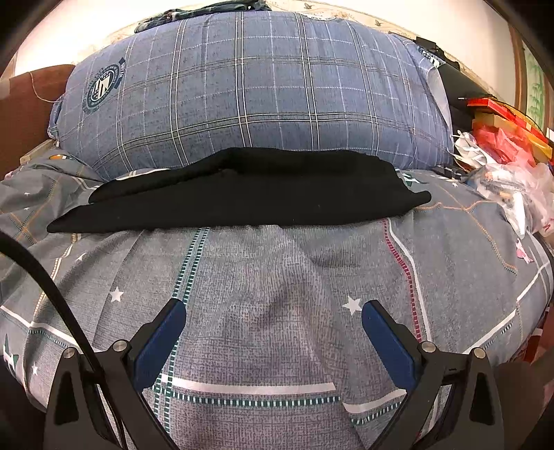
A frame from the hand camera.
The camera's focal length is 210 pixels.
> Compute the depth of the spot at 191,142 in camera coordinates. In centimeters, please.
Approx. 42.1 cm.
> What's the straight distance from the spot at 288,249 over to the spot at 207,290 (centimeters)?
Approx. 7.4 cm.
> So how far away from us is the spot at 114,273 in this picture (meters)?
Approx. 0.170 m.
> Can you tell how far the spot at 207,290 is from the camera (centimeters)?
Approx. 16.5 cm.
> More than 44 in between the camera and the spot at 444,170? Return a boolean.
False
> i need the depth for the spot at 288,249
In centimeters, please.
Approx. 16.7 cm.
